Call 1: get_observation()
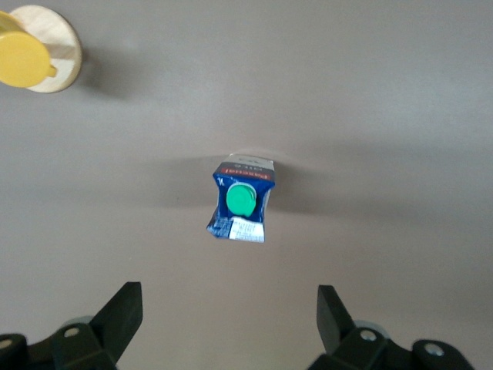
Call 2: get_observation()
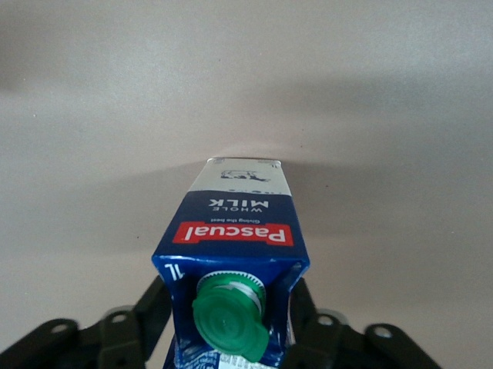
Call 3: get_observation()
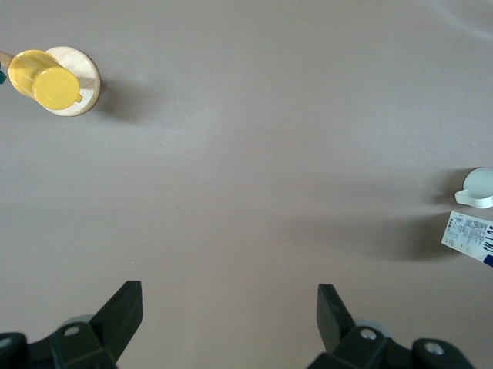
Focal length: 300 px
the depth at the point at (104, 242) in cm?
62.1 centimeters
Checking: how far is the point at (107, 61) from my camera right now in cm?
57.9 centimeters
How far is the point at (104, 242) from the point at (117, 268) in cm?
6.0 centimeters
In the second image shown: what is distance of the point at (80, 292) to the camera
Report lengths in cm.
35.9 centimeters
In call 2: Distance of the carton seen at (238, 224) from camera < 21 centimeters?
yep
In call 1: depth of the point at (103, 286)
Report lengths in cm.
58.2 centimeters
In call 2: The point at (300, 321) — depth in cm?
12.4 centimeters
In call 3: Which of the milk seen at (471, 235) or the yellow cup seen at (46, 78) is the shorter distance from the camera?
the yellow cup
